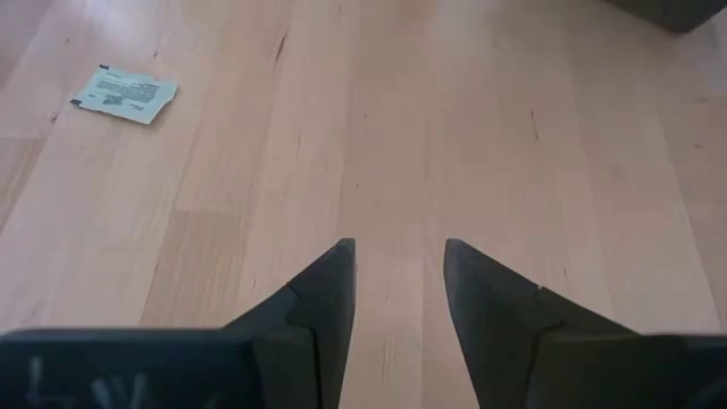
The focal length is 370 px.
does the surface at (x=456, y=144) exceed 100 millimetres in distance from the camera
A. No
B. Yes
B
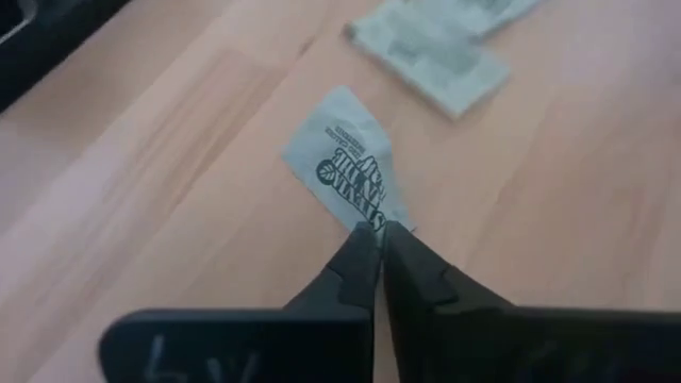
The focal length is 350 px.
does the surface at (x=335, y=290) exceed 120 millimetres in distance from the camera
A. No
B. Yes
A
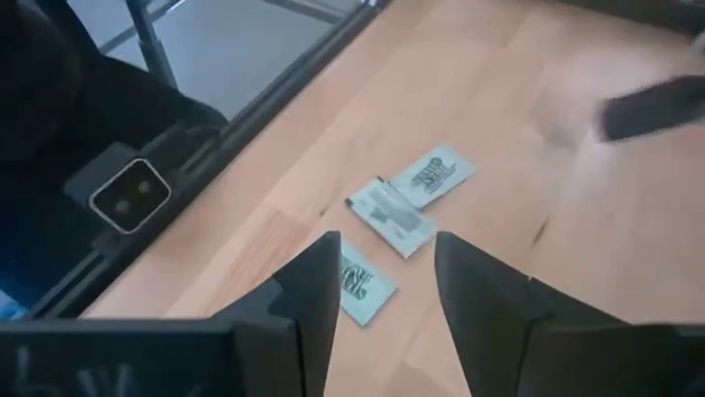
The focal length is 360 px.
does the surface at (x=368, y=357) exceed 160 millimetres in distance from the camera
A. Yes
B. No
A
